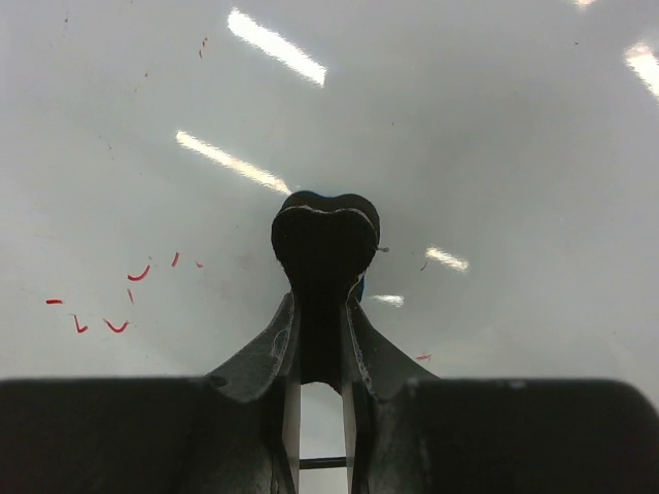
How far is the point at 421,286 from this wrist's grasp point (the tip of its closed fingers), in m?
0.042

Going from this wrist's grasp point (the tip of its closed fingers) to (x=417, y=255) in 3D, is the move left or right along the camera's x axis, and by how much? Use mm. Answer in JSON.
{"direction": "right", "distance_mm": 37}

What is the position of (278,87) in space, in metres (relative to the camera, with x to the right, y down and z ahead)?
(-0.017, -0.057, 0.142)

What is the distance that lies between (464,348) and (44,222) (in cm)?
18.8

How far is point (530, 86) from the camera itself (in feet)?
0.426

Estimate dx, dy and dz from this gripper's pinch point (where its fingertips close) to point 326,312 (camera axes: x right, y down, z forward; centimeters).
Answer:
(0.2, 0.1, -1.1)

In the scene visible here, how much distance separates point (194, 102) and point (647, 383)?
21.1 cm

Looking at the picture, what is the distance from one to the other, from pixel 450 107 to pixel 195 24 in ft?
0.305

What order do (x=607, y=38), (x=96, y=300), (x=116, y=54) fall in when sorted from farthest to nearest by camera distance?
(x=96, y=300) → (x=116, y=54) → (x=607, y=38)

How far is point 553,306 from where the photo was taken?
0.156m

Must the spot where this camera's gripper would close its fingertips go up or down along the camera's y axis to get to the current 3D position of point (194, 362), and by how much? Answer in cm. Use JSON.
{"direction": "down", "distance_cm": 3.4}

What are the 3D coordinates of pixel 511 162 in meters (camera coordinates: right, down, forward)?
(0.064, -0.030, 0.139)

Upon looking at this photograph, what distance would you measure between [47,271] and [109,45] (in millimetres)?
103

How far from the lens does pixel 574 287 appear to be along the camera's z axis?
0.500 feet

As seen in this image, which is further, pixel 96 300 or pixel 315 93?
pixel 96 300

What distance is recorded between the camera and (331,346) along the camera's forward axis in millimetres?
142

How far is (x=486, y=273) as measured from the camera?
0.155 meters

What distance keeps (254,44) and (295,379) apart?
112mm

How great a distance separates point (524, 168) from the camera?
0.457ft

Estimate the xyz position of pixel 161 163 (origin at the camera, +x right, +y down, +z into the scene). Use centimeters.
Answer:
(-6.5, -3.3, 15.7)

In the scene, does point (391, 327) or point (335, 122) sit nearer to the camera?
point (335, 122)

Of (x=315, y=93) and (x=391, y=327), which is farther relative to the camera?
(x=391, y=327)

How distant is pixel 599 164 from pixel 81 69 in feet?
0.620

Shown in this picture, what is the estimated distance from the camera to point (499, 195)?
14.4 centimetres

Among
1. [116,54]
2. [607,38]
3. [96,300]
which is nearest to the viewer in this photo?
[607,38]

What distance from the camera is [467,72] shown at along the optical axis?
131 mm

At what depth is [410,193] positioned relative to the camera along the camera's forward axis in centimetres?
14.8
